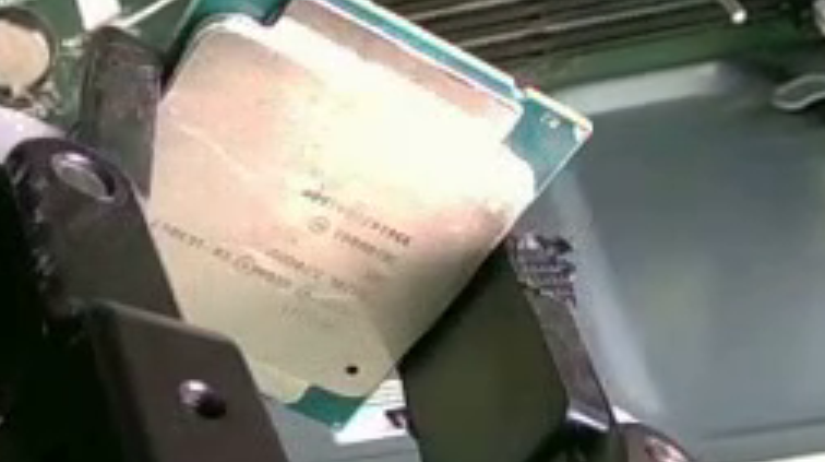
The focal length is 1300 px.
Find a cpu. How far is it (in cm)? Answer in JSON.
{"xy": [329, 194], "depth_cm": 14.4}
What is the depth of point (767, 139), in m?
0.308
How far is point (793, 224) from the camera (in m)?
0.279
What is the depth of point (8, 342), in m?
0.107
